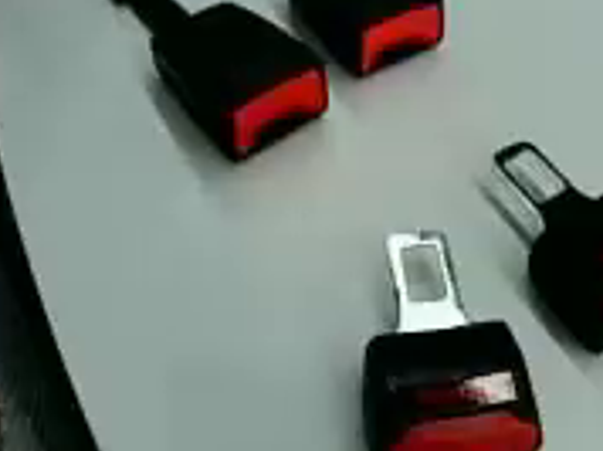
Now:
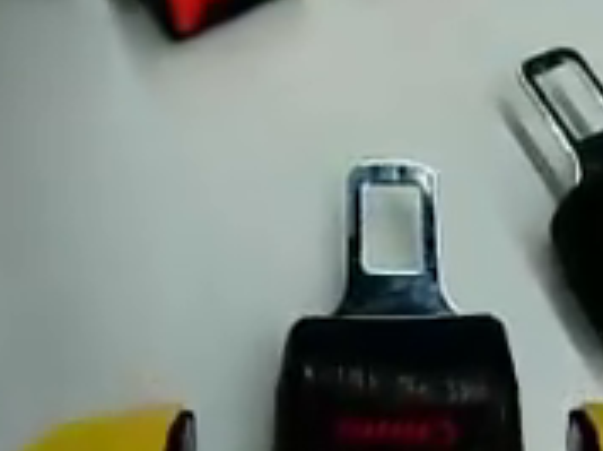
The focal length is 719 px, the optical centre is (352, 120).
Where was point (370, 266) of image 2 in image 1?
[412, 298]
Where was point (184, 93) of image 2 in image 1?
[248, 199]
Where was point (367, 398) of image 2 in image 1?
[425, 380]
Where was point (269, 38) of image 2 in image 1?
[305, 155]
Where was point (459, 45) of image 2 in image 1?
[445, 147]
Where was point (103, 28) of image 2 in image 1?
[174, 155]
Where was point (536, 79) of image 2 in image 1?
[505, 165]
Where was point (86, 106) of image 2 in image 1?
[173, 214]
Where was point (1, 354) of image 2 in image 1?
[141, 398]
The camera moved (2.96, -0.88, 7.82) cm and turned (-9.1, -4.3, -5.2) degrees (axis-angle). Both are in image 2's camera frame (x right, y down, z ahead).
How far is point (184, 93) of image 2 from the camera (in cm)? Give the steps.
Same point in image 1: (248, 199)
Lens distortion: small
Corrected for the turn = (248, 199) rotated by (9.1, 4.3, 5.2) degrees = (301, 77)
Disparity in x = 301 - 184 = 117 px
Pixels from centre = 301 - 352 = -51 px
Depth = (focal length * move right - pixels from centre * move ahead) / disparity = (719 * 2.96 - (-51) * 7.82) / 117 = (2128.24 - (-398.82)) / 117 = 2527.06 / 117 = 21.6 cm
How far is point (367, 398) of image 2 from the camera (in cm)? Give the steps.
Same point in image 1: (425, 380)
Lens distortion: too large to triangulate
Depth ~ 14.0 cm
